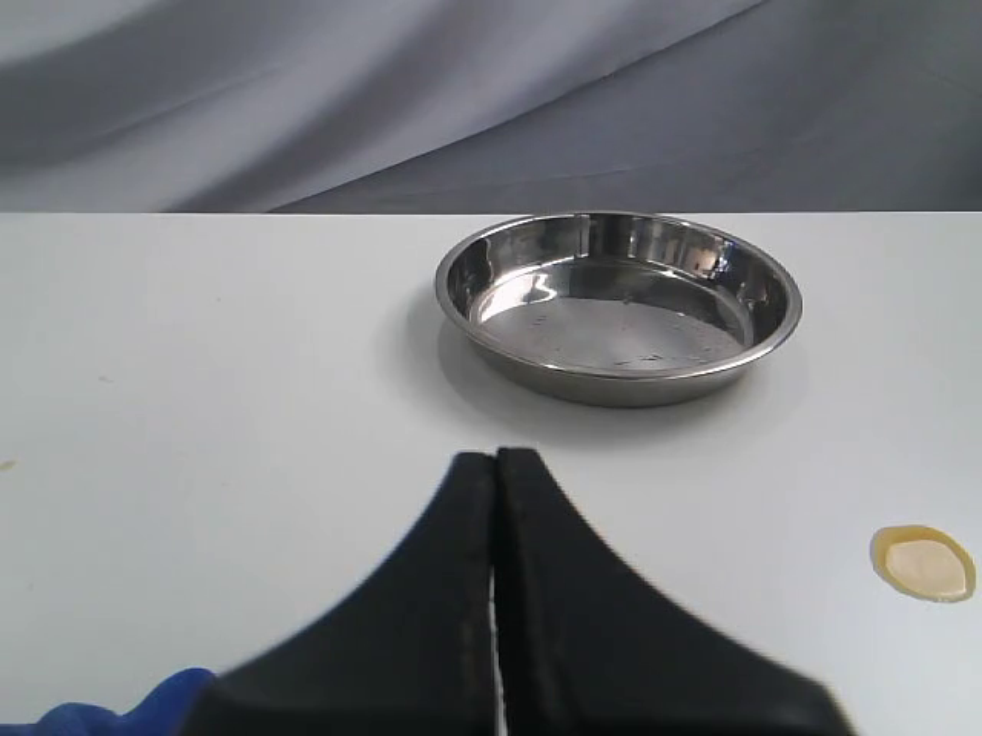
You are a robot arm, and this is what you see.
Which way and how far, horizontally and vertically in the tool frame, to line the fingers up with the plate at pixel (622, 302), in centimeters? Right 9.7cm; down 10.2cm
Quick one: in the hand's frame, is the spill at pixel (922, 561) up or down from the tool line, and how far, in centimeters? Down 14.6cm
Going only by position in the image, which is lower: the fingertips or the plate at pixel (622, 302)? The fingertips
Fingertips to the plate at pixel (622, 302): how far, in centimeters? 45.0cm
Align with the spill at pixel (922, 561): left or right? Right
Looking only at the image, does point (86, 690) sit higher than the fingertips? No
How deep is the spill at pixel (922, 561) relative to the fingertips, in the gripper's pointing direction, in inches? 7.3in
